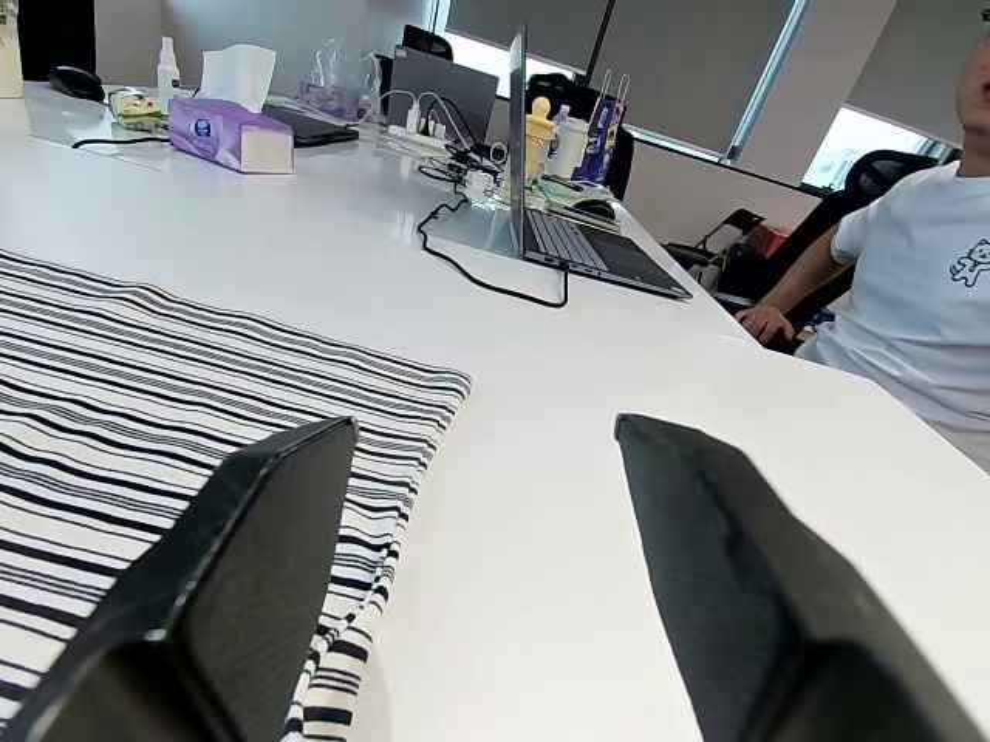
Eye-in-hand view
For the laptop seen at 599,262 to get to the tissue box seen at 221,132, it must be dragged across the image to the left.
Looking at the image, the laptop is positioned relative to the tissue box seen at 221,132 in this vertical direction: down.
